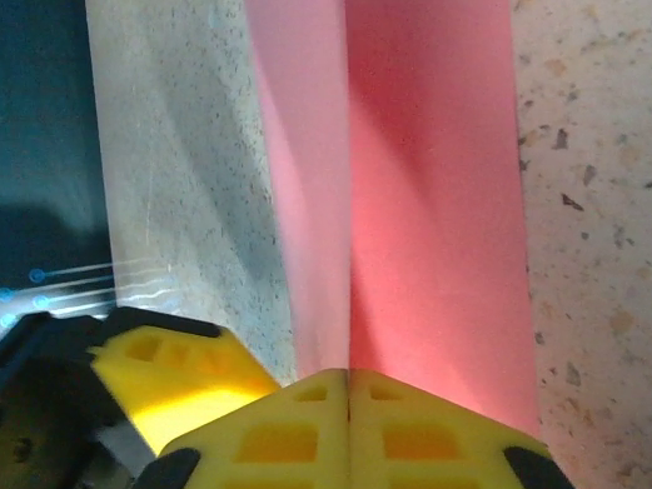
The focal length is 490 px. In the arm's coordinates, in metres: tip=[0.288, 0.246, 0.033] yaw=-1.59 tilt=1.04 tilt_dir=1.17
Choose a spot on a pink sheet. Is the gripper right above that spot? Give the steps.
Pink sheet: at (442, 323)
Where the gripper would land: (449, 361)
Error right in the picture ≈ -0.003 m
Error up in the picture ≈ 0.008 m
Picture right, in the arm's axes = (cos(yaw), sin(yaw)) = (cos(-1.59), sin(-1.59)) = (-0.019, -1.000)
Picture up, in the arm's axes = (-sin(yaw), cos(yaw)) = (1.000, -0.019)
Move = error right × picture right + error up × picture up = -0.003 × (-0.019, -1.000) + 0.008 × (1.000, -0.019) = (0.008, 0.003) m
New position = tip + move = (0.288, 0.246) + (0.008, 0.003) = (0.296, 0.249) m
Length of the move = √(0.008² + 0.003²) = 0.009 m
Lined up (within 0.02 m)? 0.009 < 0.02, so yes
